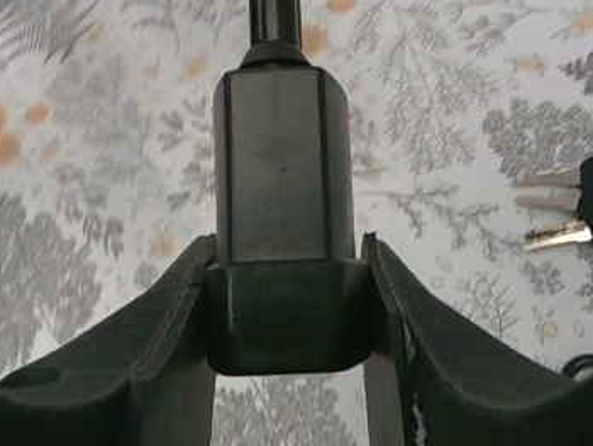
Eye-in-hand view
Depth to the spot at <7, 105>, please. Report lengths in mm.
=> 560
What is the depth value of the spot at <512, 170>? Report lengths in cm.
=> 37.9
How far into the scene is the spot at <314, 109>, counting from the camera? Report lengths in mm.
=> 102
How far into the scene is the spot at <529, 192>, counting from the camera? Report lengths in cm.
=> 37.0
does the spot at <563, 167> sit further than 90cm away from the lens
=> nope
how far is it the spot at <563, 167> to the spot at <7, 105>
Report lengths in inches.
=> 17.5
